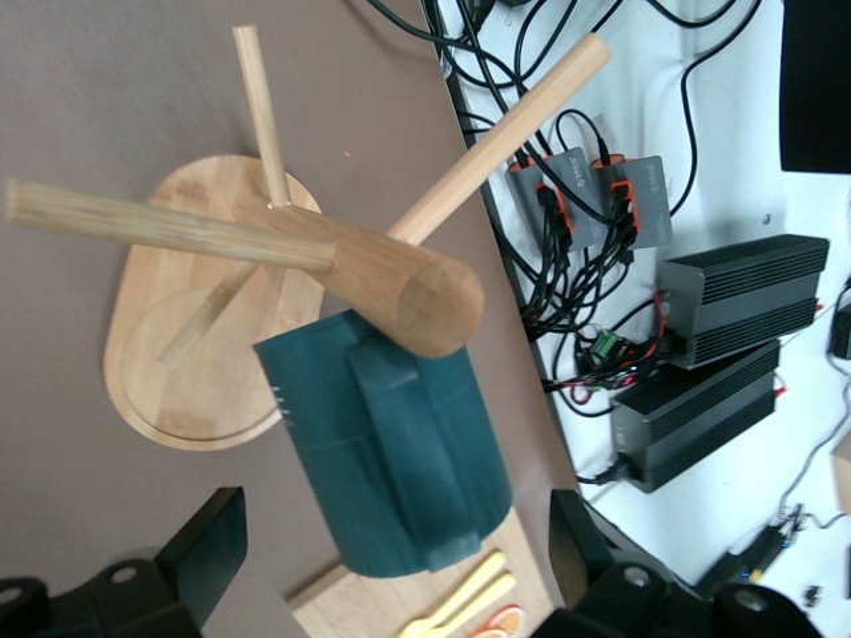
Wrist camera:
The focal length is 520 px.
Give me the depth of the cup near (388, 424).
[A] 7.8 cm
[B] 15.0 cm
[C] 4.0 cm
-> B
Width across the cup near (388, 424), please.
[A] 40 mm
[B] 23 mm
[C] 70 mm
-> C
